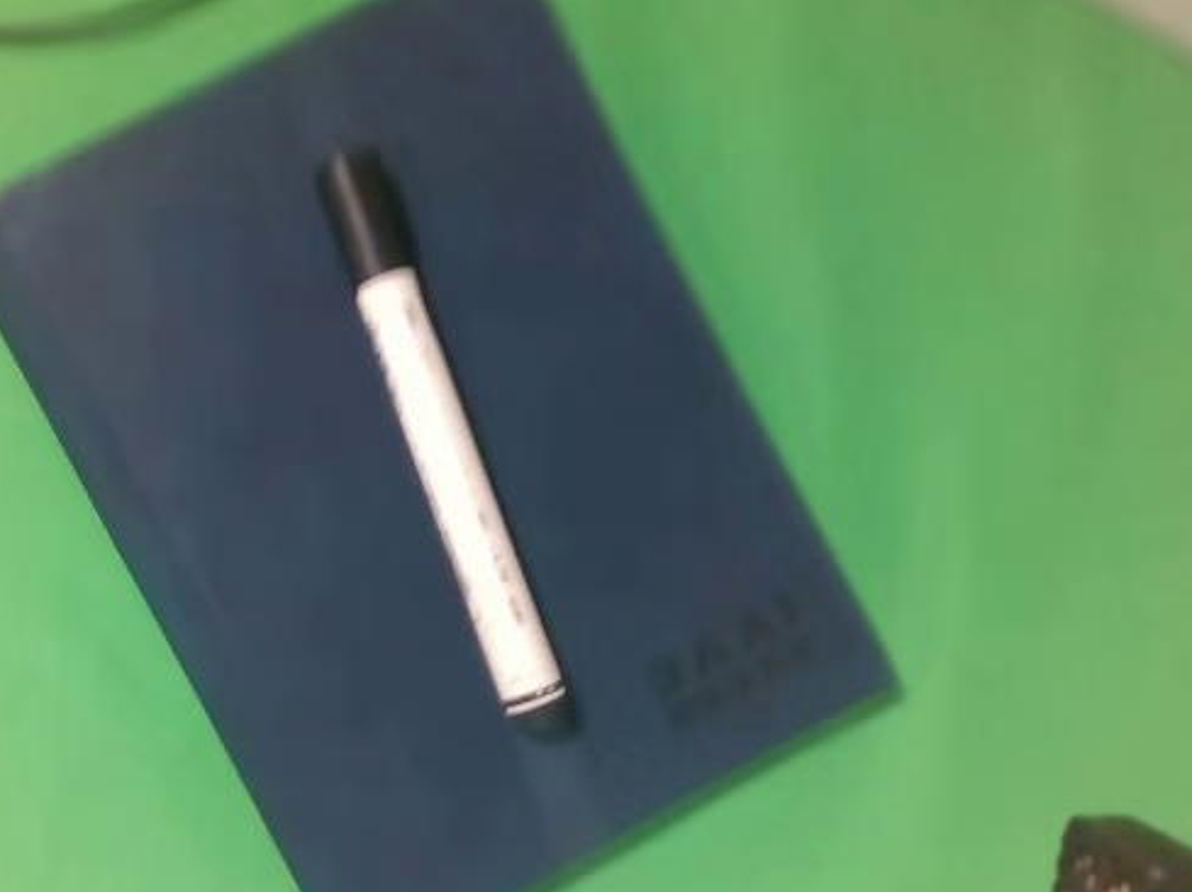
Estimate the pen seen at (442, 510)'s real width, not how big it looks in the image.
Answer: 17 mm or so.
